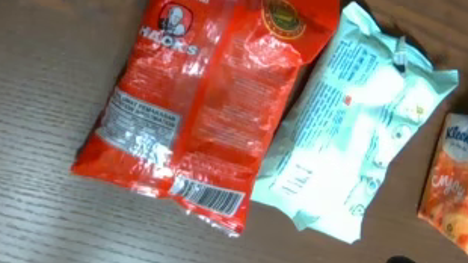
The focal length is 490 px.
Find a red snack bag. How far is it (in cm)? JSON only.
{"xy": [240, 20], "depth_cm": 26.0}
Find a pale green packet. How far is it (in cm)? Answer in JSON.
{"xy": [370, 99], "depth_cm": 28.4}
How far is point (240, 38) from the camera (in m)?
0.26
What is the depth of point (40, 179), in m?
0.31
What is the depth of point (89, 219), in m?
0.32
